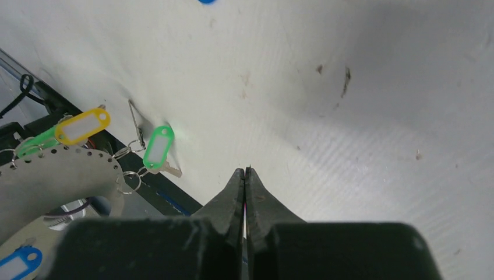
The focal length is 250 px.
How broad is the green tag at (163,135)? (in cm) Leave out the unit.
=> 2.1
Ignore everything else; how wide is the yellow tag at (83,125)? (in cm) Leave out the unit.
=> 2.4
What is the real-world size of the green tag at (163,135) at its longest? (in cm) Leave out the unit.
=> 4.8
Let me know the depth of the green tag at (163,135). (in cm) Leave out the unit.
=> 25.9
